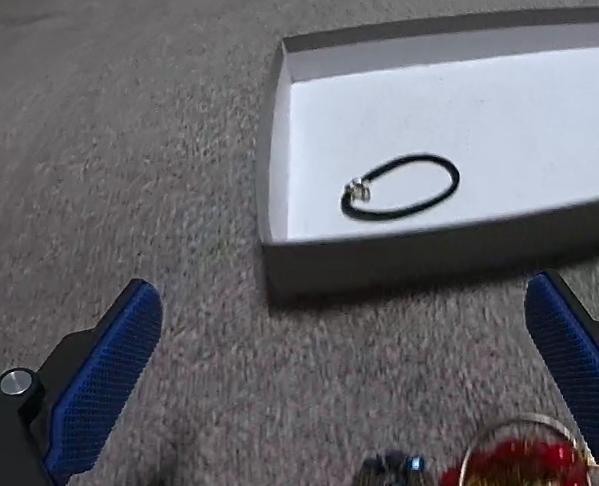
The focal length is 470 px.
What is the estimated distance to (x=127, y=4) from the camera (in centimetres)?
49.6

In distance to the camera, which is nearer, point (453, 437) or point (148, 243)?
point (453, 437)

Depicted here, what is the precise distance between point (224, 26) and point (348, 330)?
0.334 m

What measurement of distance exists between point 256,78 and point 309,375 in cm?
22.9

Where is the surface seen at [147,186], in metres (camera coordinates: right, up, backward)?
(-0.087, 0.030, -0.259)

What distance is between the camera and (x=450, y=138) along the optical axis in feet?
0.828

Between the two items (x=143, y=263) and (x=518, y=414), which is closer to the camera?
(x=518, y=414)

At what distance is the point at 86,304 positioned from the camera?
20.8 cm

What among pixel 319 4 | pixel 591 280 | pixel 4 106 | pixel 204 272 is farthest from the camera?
pixel 319 4

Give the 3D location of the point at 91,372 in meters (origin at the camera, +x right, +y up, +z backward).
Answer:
(-0.039, -0.026, -0.081)

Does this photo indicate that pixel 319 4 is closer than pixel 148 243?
No

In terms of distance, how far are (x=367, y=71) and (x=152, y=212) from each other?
6.95 inches

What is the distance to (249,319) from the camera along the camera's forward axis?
0.635 feet

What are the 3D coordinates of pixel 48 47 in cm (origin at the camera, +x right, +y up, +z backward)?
(-28.8, 20.3, -44.2)

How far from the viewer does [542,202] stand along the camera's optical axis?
0.683 ft

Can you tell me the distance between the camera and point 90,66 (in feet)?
1.264

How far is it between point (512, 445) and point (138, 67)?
37.9 centimetres

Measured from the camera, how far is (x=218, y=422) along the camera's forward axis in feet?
0.530

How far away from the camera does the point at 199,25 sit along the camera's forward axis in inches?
16.29

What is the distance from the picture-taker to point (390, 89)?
0.293m

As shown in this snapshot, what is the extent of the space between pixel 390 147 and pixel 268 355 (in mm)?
137

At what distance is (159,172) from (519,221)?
0.643 ft

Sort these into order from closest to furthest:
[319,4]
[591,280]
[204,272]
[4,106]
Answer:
[591,280]
[204,272]
[4,106]
[319,4]
